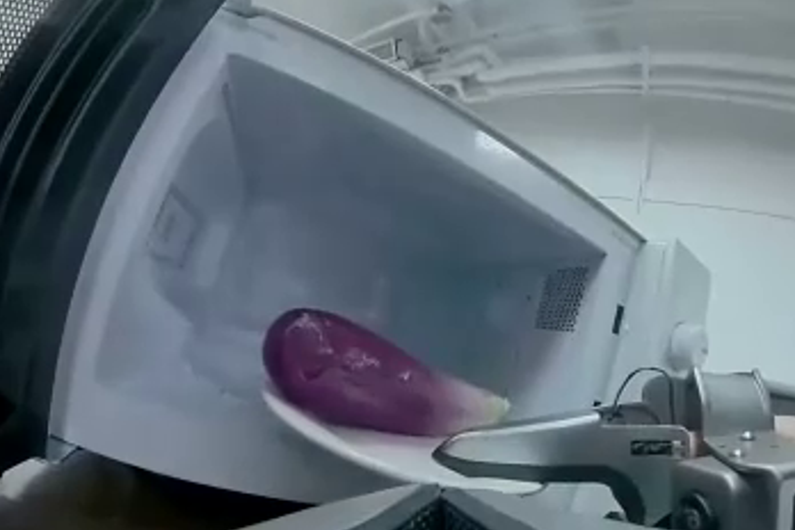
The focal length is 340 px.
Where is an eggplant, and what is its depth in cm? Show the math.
Position in the image: (346, 366)
Edge pixels: (357, 427), (399, 346)
Size in the image = sqrt((399 - 357)^2 + (427 - 346)^2) = 91 px
Real size: about 4.4 cm
Distance = focal length * real size / size in the image = 340 * 4.4 / 91 = 16.4 cm
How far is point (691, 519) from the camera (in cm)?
9.6
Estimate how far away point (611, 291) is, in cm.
25.5
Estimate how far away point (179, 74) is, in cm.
11.5
